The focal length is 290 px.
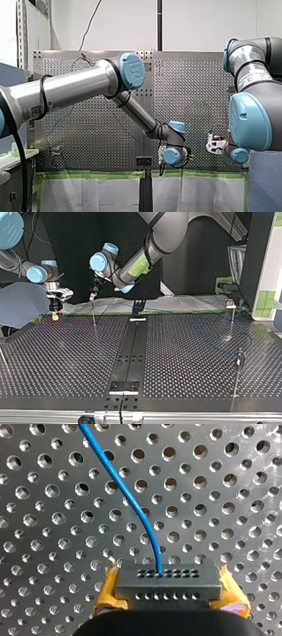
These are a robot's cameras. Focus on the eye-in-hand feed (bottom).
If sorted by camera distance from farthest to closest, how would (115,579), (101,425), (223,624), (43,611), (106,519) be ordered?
(43,611) → (106,519) → (101,425) → (115,579) → (223,624)

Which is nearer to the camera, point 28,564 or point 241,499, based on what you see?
point 241,499

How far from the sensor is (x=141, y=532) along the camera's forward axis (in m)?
0.215

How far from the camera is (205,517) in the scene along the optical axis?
0.681ft

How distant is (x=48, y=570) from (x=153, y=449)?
0.123 metres

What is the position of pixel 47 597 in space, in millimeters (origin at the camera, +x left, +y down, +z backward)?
(75, 54, -243)

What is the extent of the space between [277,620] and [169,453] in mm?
169

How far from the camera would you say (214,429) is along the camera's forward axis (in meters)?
0.183

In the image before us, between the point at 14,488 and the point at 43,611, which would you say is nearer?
the point at 14,488

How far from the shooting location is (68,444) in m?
0.192

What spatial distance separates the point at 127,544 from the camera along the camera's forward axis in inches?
8.66

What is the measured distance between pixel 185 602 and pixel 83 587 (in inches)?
5.57

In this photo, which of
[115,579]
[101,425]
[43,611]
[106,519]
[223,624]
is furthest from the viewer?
[43,611]

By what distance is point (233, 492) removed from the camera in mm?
199

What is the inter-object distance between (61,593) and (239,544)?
146 mm

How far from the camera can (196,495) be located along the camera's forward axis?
202mm

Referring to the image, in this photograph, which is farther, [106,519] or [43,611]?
[43,611]

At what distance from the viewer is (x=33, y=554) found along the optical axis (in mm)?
227

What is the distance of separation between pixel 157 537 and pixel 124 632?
0.142m

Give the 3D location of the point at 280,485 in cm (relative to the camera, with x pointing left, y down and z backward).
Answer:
(-9.5, -3.1, -19.6)

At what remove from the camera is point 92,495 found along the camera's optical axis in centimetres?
20.5

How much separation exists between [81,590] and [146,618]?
0.549 ft

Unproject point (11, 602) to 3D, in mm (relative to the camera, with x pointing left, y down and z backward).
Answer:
(105, 59, -247)
